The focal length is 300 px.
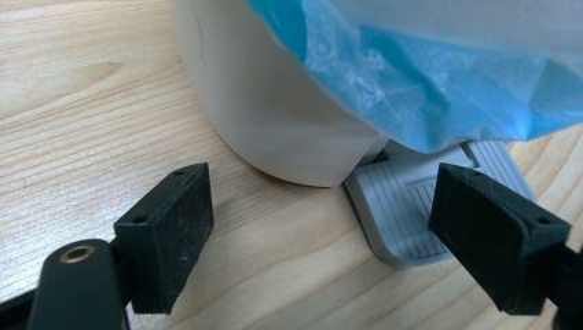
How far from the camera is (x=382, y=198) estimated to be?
10.8 cm

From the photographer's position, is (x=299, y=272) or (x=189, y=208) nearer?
(x=189, y=208)

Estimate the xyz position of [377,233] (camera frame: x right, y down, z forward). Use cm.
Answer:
(3.0, 2.4, 10.4)

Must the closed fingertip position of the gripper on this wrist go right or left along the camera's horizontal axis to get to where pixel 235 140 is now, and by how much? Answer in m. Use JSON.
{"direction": "left", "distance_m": 0.028}

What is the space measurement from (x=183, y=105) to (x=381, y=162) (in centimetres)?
8.6

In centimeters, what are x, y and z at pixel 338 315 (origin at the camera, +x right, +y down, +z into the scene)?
(1.5, 4.9, 9.6)

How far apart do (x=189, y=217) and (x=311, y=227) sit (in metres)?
0.050

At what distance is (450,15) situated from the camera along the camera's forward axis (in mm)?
47

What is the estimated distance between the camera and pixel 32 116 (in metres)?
0.115

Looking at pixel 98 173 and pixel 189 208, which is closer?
pixel 189 208

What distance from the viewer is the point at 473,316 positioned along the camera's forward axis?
4.04 inches

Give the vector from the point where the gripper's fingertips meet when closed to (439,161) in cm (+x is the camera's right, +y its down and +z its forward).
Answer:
(4.7, -0.9, 0.0)

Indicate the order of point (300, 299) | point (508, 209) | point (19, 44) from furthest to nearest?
1. point (19, 44)
2. point (300, 299)
3. point (508, 209)

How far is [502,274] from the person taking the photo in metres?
0.065

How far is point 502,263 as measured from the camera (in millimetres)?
65

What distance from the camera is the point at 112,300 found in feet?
0.150

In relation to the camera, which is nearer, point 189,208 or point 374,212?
point 189,208

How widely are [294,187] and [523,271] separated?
7.4 cm

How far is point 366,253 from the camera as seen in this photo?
0.356ft

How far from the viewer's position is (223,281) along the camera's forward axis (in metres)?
0.097

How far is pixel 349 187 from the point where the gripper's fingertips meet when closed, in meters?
0.013

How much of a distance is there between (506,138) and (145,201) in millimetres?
79

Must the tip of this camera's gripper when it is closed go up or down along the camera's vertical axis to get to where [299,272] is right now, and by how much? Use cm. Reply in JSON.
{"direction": "down", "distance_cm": 2.9}

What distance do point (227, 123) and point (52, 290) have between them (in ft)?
0.192

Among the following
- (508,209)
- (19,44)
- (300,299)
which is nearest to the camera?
(508,209)

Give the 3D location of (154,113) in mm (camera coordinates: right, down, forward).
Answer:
(-57, -22, 124)
